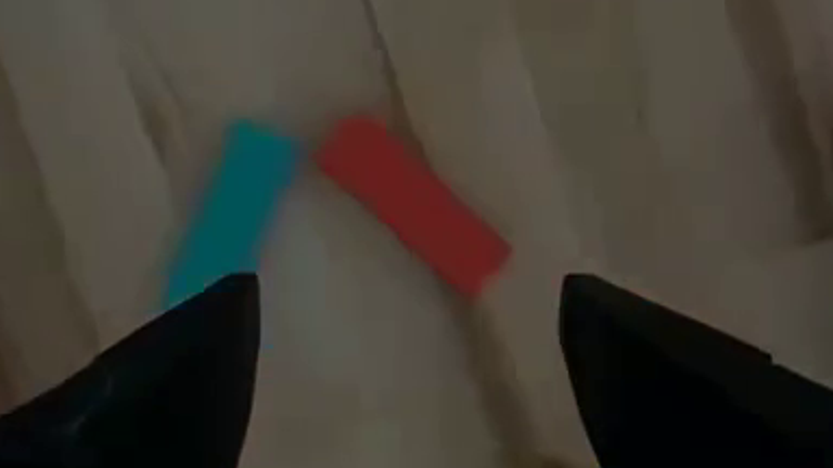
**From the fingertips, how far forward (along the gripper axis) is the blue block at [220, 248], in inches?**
5.1 inches

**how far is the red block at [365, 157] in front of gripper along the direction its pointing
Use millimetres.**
144 millimetres

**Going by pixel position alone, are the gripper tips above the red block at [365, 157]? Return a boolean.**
false

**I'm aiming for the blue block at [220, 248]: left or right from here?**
left

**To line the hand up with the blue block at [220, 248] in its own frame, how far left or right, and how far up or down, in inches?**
left by 2.2 inches and down by 2.1 inches

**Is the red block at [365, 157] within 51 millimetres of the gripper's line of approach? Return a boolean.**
true

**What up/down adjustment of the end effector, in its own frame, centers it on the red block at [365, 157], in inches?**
down by 1.0 inches

